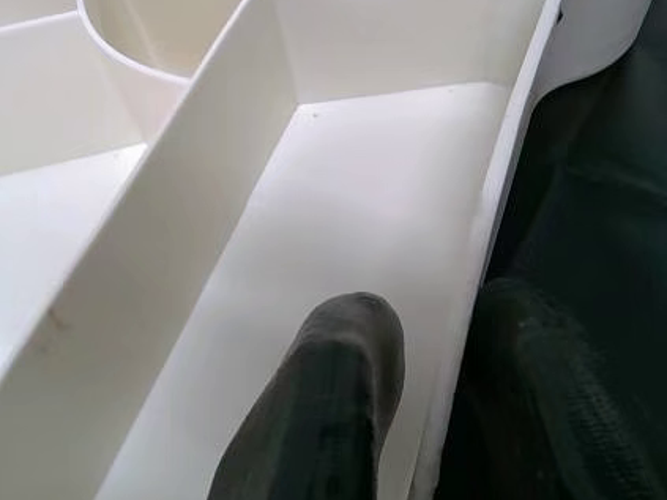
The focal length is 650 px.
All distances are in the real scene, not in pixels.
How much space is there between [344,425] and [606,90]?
5.56 inches

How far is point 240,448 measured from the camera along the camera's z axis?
6.9cm

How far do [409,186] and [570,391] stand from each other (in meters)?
0.10

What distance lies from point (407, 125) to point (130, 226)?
0.08 metres

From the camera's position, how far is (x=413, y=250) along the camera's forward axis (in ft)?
0.49

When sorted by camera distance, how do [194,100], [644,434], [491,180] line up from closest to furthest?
[644,434] → [491,180] → [194,100]

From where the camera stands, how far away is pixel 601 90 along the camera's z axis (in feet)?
0.56

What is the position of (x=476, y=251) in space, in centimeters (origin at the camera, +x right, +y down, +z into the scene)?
(2.1, 0.0, 9.4)

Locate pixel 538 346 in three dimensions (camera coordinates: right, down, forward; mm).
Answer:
(23, 11, 72)

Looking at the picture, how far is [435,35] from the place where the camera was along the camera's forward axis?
6.57 inches

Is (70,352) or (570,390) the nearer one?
(570,390)

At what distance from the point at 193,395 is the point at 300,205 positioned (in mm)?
56

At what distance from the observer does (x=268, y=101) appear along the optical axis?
17.5cm

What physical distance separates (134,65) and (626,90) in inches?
5.07

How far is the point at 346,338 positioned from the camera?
0.07 m

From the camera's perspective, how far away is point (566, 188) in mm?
152

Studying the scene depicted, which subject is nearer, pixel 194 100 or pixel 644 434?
pixel 644 434

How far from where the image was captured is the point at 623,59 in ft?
0.57

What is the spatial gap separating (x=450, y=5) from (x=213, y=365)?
0.10 metres

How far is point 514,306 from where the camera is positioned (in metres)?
0.08

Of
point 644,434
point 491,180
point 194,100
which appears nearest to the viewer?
point 644,434

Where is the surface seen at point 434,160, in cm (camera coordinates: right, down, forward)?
(2.6, -2.3, 16.5)

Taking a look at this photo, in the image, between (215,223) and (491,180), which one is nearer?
(491,180)
